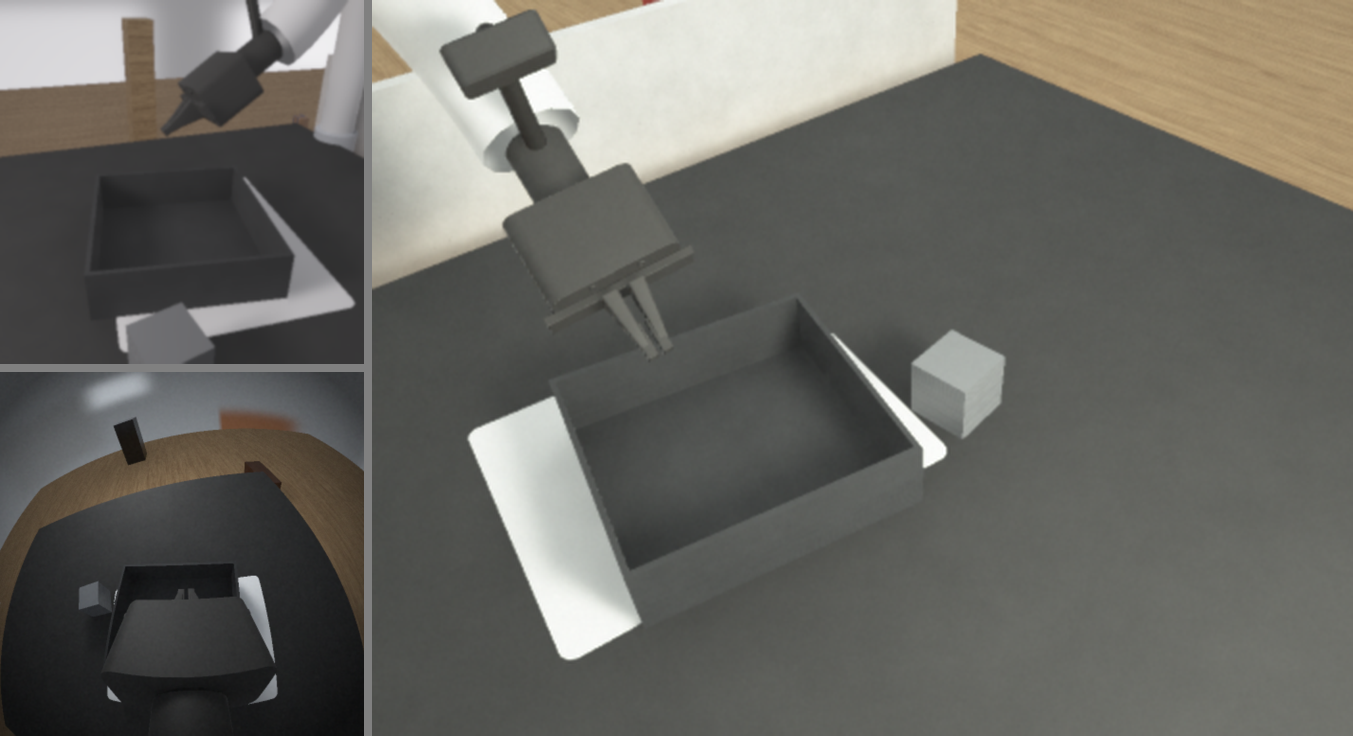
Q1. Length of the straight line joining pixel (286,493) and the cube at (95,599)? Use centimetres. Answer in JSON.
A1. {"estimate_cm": 205.0}

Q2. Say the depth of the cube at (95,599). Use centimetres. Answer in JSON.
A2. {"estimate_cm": 29.3}

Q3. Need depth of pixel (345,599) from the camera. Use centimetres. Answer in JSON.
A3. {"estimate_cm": 23.7}

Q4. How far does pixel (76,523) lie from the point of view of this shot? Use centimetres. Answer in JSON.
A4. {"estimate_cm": 56.1}

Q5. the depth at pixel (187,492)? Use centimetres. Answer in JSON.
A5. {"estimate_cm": 52.7}

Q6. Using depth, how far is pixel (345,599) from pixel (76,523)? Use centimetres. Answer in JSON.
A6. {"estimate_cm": 88.2}

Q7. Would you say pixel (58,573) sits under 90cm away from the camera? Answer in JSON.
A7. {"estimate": true}

